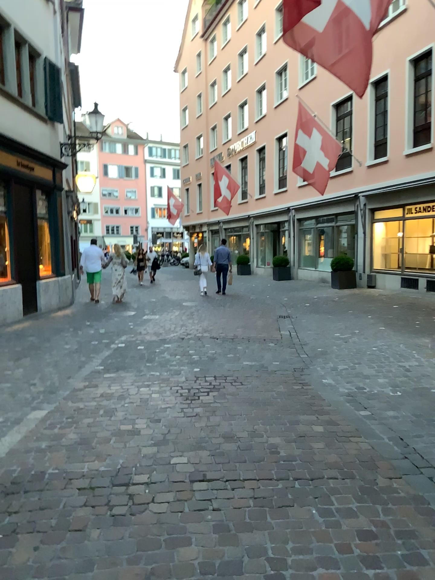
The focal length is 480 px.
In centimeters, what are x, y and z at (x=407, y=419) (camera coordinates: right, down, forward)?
(152, 108, 385)

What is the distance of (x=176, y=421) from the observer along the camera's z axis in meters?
3.84

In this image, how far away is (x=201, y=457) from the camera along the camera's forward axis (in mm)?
3160

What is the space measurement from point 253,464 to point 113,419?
1.37m

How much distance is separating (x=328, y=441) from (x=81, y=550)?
6.07ft

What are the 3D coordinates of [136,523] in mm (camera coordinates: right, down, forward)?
(-400, 1189, 2400)

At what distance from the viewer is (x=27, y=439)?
357cm

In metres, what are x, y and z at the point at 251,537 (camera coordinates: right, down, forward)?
(0.16, 1.19, 2.26)

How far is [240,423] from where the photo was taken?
3779mm

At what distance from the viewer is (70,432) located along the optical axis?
3652 mm

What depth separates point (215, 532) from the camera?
7.54 ft

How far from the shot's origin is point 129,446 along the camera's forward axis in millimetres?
3375

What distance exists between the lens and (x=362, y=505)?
2551 millimetres

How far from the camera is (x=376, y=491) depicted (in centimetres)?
270
